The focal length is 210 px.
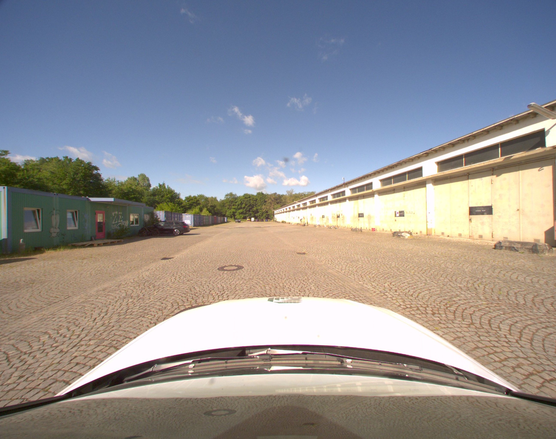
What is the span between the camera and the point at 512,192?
964 cm

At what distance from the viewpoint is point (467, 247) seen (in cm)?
886

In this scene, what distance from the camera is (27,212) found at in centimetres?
1018

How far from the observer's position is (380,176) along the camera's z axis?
752 inches

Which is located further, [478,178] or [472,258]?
[478,178]

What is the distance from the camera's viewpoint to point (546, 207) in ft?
28.1

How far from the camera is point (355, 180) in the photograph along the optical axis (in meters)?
23.4

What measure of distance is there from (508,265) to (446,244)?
4.62 meters

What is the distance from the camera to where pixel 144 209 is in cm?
2227

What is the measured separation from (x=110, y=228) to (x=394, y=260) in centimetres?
1972

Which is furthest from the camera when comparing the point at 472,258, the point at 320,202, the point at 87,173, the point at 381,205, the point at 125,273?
the point at 87,173

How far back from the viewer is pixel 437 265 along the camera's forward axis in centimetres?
627

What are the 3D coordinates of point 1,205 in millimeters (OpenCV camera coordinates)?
(-12328, -564, 9136)

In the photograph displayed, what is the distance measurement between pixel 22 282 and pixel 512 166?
60.1 ft

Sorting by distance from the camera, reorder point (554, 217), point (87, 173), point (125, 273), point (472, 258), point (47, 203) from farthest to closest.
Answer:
point (87, 173)
point (47, 203)
point (554, 217)
point (472, 258)
point (125, 273)

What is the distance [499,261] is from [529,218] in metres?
5.25

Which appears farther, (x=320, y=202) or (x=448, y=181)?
(x=320, y=202)

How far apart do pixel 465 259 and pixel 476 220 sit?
646 cm

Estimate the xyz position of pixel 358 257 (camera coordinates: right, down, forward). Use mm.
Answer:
(2943, 1480, 7978)

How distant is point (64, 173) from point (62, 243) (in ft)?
126

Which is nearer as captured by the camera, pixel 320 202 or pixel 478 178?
pixel 478 178

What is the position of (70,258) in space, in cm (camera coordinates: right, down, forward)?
(-876, 165, 863)

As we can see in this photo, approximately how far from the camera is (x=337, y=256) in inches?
321
